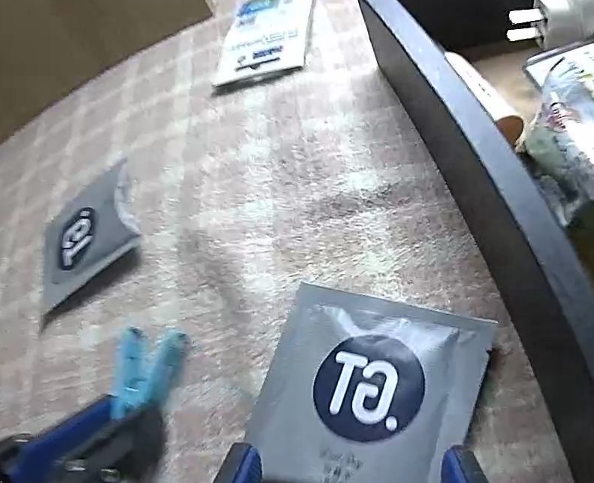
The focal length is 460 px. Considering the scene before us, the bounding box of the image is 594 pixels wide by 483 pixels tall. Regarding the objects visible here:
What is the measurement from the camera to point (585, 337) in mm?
87

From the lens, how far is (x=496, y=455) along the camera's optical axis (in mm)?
117

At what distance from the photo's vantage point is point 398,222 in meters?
0.170

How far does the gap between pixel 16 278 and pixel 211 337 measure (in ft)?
0.520

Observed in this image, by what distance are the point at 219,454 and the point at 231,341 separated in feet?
0.138

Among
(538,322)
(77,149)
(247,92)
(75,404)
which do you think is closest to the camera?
(538,322)

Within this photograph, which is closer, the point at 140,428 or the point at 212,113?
the point at 140,428

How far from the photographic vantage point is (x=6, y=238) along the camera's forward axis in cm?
27.1

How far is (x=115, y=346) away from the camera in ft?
0.616

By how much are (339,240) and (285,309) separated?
0.034m

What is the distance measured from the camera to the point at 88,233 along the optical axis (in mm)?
230

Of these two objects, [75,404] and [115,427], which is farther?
[75,404]

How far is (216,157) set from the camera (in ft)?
0.735

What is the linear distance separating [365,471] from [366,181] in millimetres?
111

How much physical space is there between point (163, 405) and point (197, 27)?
10.58 inches

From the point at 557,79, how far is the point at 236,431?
6.34 inches

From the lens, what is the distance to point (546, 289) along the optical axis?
0.325 feet

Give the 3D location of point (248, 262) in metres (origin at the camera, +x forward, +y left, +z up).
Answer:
(0.184, 0.020, -0.008)

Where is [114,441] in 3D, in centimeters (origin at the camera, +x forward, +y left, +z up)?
(13.9, 6.5, -6.6)

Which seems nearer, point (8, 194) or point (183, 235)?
point (183, 235)

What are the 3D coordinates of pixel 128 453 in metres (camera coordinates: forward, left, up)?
(0.141, 0.061, -0.071)

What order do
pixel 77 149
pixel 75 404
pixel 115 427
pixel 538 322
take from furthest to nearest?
pixel 77 149, pixel 75 404, pixel 115 427, pixel 538 322

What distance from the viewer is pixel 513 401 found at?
12.4 cm
